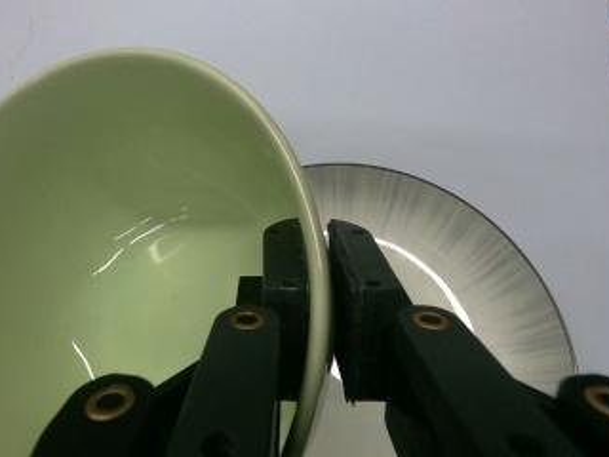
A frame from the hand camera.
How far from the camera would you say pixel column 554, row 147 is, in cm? 23.8 cm
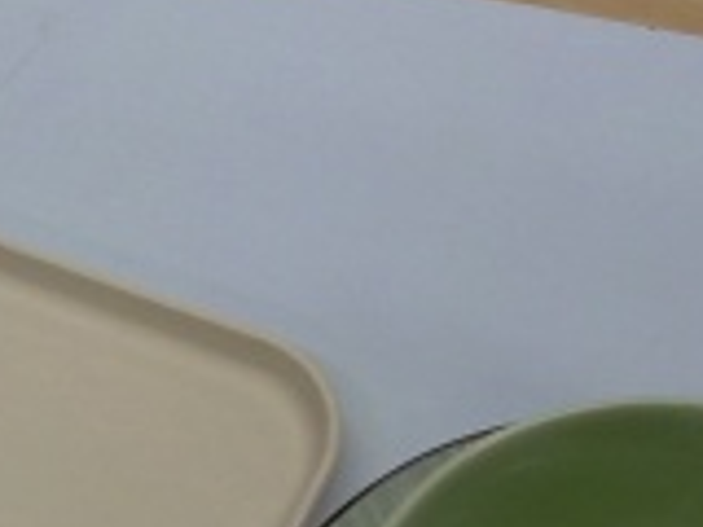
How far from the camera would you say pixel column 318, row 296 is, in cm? 29.3 cm
